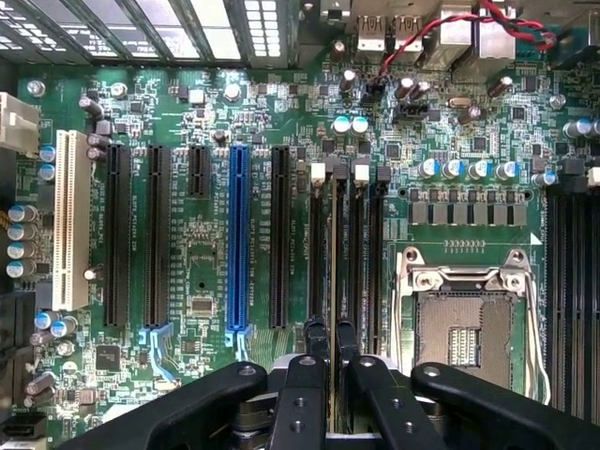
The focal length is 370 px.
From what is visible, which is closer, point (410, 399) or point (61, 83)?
point (410, 399)

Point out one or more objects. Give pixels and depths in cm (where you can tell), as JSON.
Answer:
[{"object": "green motherboard", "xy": [197, 273], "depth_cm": 18.9}, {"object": "ram", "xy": [334, 273]}]

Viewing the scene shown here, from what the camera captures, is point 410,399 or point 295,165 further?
point 295,165

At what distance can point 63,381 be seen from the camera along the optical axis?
0.19 metres

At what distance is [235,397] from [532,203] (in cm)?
17.9

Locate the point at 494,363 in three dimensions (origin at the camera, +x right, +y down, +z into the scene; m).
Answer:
(0.101, 0.069, 0.189)

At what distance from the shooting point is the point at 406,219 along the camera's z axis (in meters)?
0.19

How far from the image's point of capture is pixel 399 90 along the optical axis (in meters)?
0.18

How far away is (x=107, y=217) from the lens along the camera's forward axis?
0.585 feet

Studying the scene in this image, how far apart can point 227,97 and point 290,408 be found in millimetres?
156

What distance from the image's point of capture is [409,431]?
75mm

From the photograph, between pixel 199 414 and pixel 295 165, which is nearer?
pixel 199 414

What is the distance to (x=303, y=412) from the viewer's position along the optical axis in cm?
8.2

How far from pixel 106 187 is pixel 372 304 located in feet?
0.47

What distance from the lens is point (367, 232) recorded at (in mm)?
189

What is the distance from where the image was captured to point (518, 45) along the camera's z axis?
187 mm

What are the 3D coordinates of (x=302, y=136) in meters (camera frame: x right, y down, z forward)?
(0.002, -0.048, 0.191)

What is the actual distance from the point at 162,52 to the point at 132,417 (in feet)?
0.54
